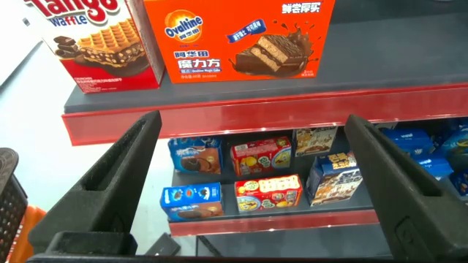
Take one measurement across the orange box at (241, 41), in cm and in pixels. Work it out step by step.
Physical size ≈ 15.5 cm
Opposite edges: (157, 41), (324, 41)
Size in the image = 324 − 157 = 167 px
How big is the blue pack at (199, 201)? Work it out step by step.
Physical size ≈ 12.2 cm
Opposite edges: (161, 205), (221, 199)
Size in the image = √((221 − 161)² + (205 − 199)²) = 60 px
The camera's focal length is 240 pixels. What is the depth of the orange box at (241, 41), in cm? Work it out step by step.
Depth = focal length × physical size / size in the image = 240 × 15.5 / 167 = 22.3 cm
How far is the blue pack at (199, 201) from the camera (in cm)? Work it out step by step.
Depth = focal length × physical size / size in the image = 240 × 12.2 / 60 = 48.8 cm
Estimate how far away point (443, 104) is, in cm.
22.2
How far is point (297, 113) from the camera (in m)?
0.234
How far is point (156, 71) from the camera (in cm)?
25.4
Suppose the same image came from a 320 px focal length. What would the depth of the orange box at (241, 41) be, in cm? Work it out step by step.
Depth = focal length × physical size / size in the image = 320 × 15.5 / 167 = 29.7 cm
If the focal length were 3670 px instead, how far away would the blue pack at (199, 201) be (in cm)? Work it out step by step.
Depth = focal length × physical size / size in the image = 3670 × 12.2 / 60 = 746.2 cm
